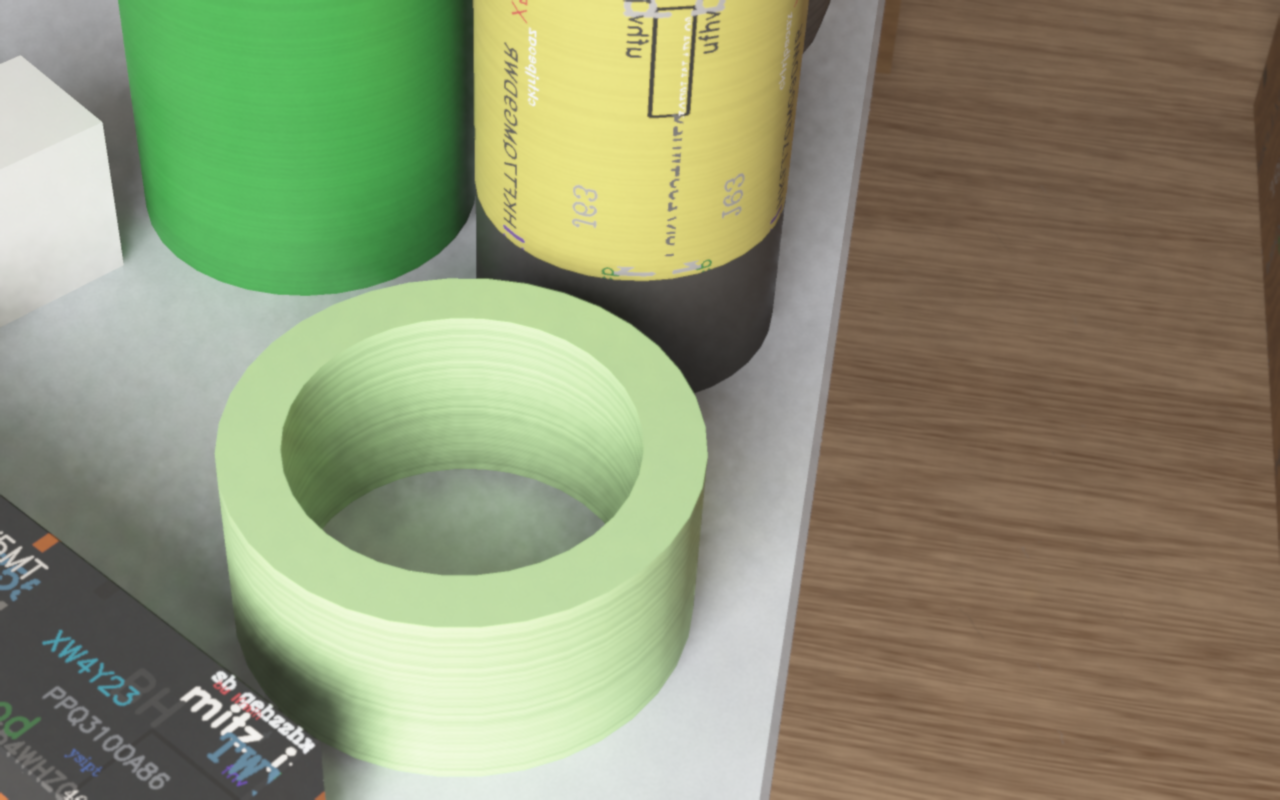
The width of the roll of tape at pixel x=462, y=636 is 4 inches.
